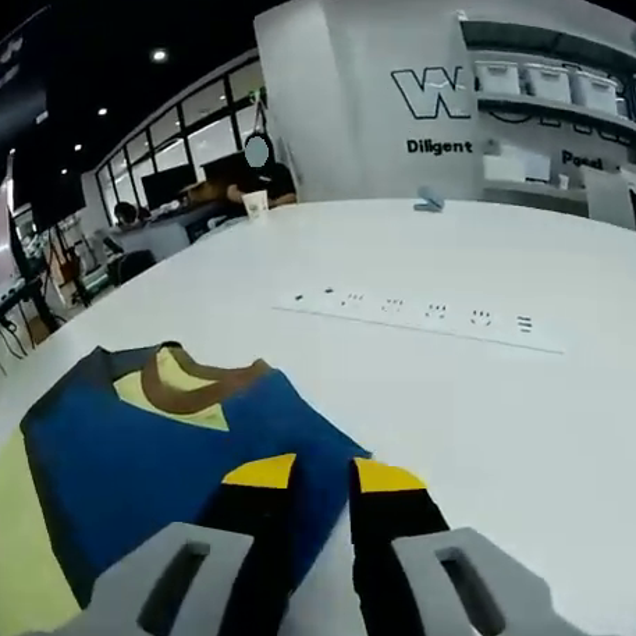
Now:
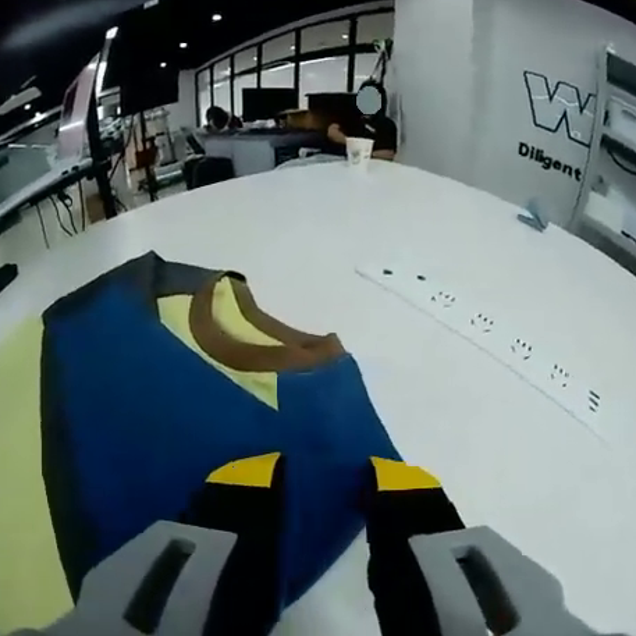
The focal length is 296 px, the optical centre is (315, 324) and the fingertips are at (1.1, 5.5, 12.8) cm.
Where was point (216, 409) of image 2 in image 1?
[179, 449]
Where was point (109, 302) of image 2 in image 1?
[74, 397]
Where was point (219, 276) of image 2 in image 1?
[158, 348]
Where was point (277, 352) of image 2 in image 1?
[216, 388]
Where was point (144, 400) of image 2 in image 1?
[121, 462]
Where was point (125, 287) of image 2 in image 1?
[84, 381]
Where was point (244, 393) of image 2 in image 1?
[198, 428]
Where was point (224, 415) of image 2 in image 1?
[187, 451]
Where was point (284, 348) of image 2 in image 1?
[221, 383]
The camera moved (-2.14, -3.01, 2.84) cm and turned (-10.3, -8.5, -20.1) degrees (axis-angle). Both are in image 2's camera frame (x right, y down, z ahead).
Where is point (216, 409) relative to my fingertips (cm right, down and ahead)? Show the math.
Same point in image 1: (179, 449)
Lens distortion: significant, but it mostly cancels in the depth
Without the rotation = (179, 449) rotated by (10.3, 8.5, 20.1) degrees = (211, 345)
Parallax in y = 345 - 409 = -64 px
Pixels from centre = 345 - 324 = 21 px
Depth = (focal length × move down - pixels from centre × move ahead) / parallax = (296 × (-3.01) - 21 × 2.84) / (-64) = (-890.96 - 59.64) / (-64) = -950.6 / (-64) = 14.9 cm
Right of the camera ≈ -5.3 cm
Down from the camera ≈ 4.6 cm
Offset = (right, down, depth) - fingertips = (-5.3, 4.6, 14.9) - (1.1, 5.5, 12.8) = (-6.4, -0.9, 2.1) cm
Would the fingertips close on that exact spot? no
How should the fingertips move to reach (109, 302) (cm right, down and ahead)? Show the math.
Same point in image 1: (74, 397)
Lens distortion: significant, but it mostly cancels in the depth
Without the rotation = (74, 397) rotated by (10.3, 8.5, 20.1) degrees = (139, 268)
Parallax in y = 268 - 302 = -34 px
Pixels from centre = 268 - 324 = -56 px
Depth = (focal length × move down - pixels from centre × move ahead) / parallax = (296 × (-3.01) - (-56) × 2.84) / (-34) = (-890.96 - (-159.04)) / (-34) = -731.92 / (-34) = 21.5 cm
Right of the camera ≈ -18.3 cm
Down from the camera ≈ -2.0 cm
Offset = (right, down, depth) - fingertips = (-18.3, -2.0, 21.5) - (1.1, 5.5, 12.8) = (-19.4, -7.5, 8.7) cm
Would the fingertips close on that exact spot? no
